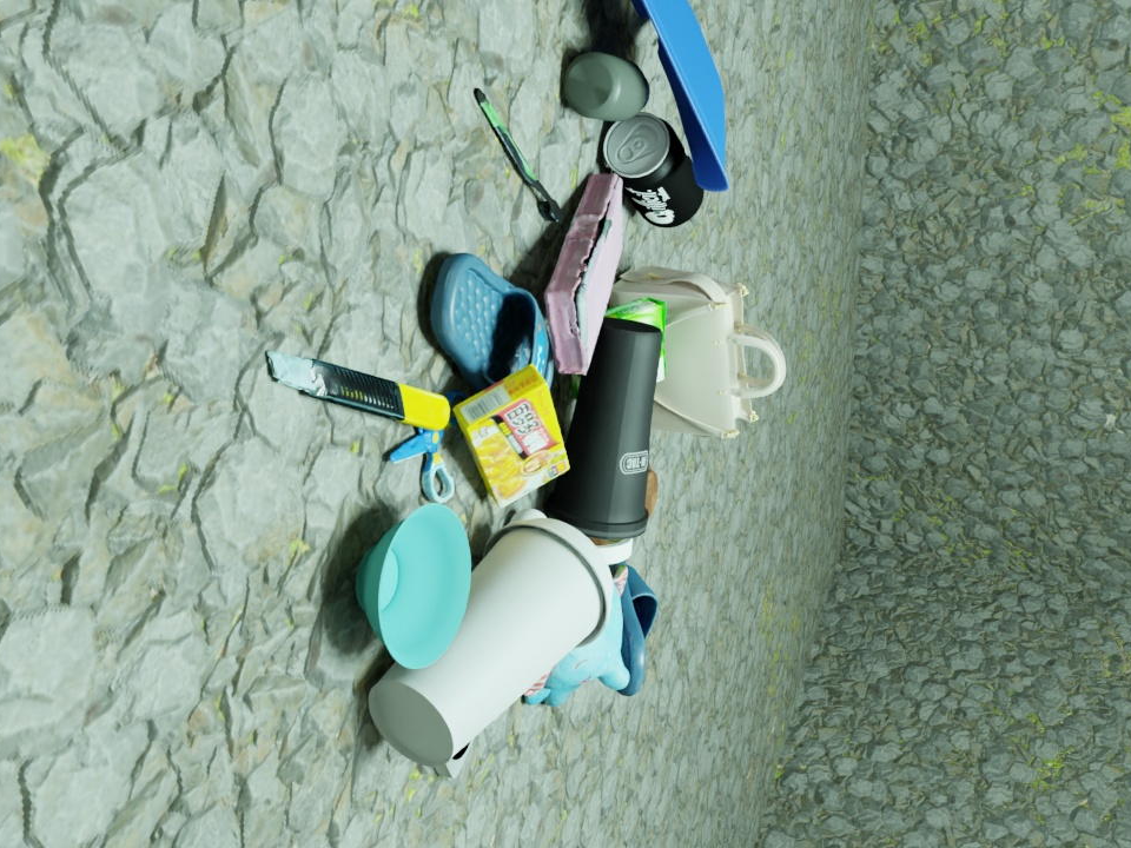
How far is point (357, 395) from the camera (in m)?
0.737
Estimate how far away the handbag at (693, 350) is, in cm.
120.2
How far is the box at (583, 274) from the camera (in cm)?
103.3
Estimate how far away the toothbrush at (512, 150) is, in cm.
93.2
